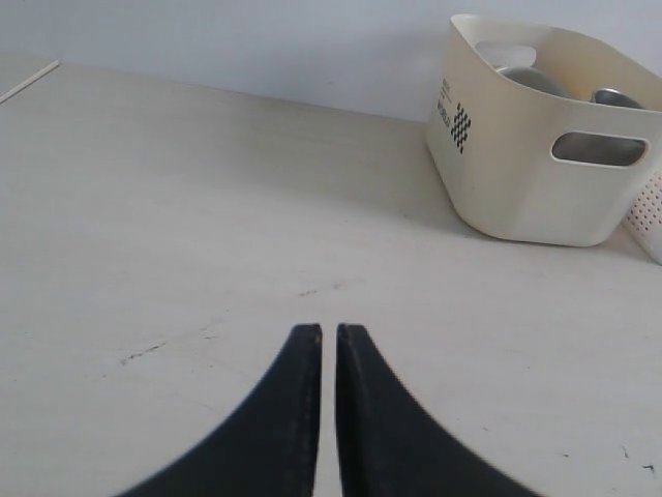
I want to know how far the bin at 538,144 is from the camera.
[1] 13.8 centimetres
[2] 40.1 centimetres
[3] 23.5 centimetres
2
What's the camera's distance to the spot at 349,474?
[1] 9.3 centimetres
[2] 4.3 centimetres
1
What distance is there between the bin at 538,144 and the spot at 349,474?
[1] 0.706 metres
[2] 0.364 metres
2
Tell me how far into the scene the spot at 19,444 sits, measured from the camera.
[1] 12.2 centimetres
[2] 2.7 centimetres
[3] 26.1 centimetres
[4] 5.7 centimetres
3
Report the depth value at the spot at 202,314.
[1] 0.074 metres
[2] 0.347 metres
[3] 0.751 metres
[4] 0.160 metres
2
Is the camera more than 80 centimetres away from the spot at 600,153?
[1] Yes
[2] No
2
